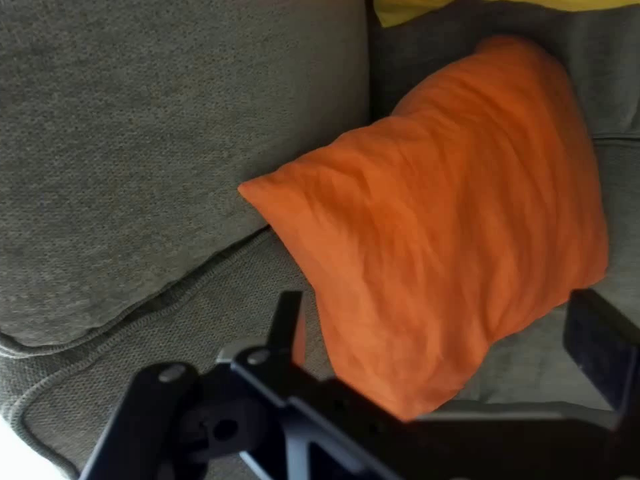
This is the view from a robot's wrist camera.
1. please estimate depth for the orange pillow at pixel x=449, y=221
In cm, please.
Roughly 44.6 centimetres.
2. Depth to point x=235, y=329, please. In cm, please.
Roughly 48.4 centimetres.
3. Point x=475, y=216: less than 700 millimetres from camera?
Yes
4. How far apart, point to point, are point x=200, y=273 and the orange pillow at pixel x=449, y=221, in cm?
The distance is about 24.3 centimetres.
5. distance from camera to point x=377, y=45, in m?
It's roughly 0.583 metres from the lens.
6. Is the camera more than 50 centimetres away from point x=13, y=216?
No
